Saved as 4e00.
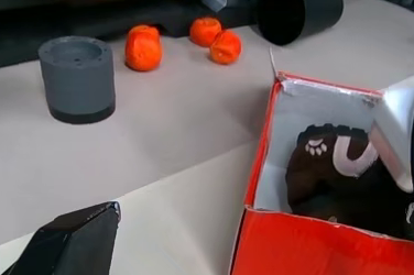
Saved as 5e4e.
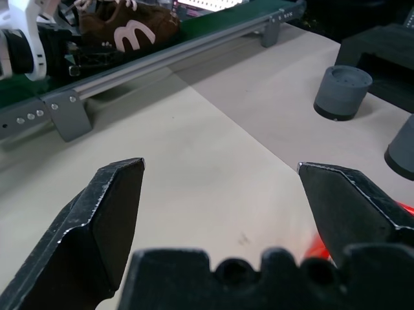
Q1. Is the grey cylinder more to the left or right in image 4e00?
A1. left

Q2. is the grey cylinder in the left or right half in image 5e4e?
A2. right

